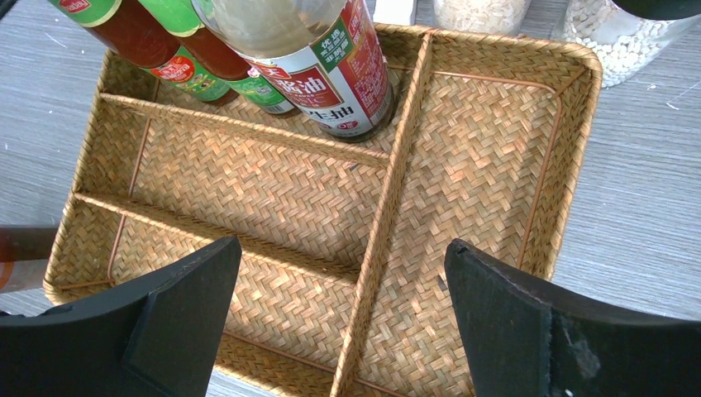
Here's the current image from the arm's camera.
The distance from the fingertips to the tray at column 346, row 214 is 14.1 cm.
